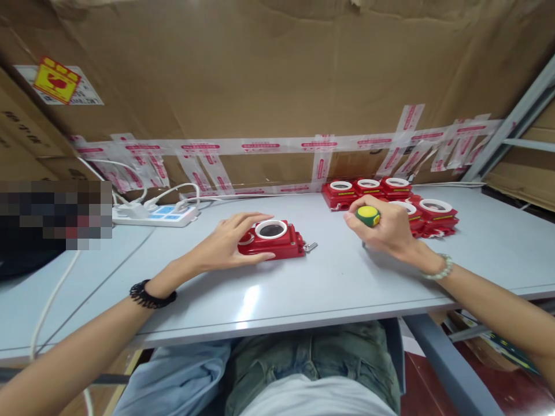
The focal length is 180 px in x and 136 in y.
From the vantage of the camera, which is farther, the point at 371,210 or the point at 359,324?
the point at 359,324

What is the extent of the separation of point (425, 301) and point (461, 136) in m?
0.525

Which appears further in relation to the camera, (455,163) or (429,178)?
(429,178)

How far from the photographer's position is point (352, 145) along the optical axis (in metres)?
0.410

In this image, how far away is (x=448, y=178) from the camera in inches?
20.91

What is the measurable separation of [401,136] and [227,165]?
16.79 inches

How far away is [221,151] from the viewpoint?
0.433 metres

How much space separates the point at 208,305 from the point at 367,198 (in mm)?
295

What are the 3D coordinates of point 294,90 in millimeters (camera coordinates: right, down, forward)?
(32, -290, 337)

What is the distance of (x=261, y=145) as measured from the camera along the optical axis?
41.5cm

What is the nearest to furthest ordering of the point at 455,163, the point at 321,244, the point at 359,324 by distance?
the point at 321,244 → the point at 359,324 → the point at 455,163

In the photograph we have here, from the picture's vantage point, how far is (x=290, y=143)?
1.335ft

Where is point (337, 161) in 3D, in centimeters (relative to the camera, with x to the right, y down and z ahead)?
(15.5, -15.6, 45.0)

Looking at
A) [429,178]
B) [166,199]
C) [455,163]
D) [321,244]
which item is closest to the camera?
[321,244]

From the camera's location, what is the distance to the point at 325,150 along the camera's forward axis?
0.418 m

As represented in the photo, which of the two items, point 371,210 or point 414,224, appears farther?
point 414,224

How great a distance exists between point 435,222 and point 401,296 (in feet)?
0.657

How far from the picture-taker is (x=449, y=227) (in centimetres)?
32.5

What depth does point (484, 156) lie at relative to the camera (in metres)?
0.451

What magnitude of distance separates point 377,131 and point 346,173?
150mm

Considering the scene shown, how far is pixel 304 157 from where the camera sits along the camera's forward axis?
1.445 ft

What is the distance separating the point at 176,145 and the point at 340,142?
1.204 feet

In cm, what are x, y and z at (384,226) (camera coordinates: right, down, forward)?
(13.4, 3.0, 21.3)
